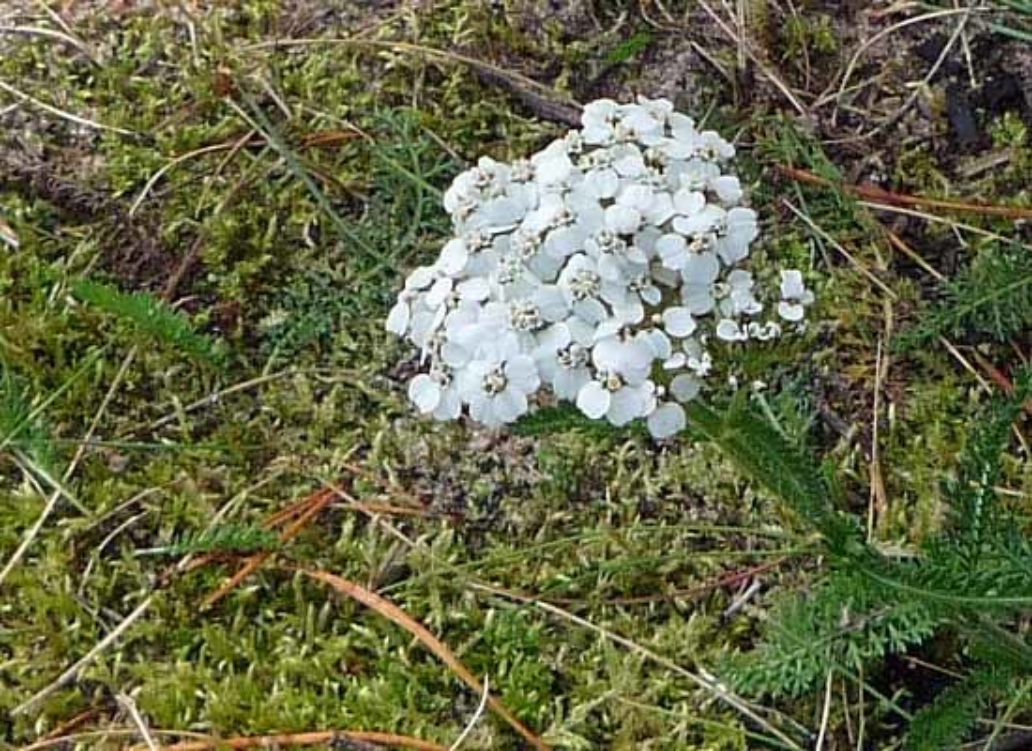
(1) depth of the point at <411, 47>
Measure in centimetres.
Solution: Around 63.9 centimeters.
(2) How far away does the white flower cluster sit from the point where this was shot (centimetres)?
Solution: It's about 42.4 centimeters away.
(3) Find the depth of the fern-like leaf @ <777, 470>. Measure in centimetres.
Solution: About 44.2 centimeters from the camera.
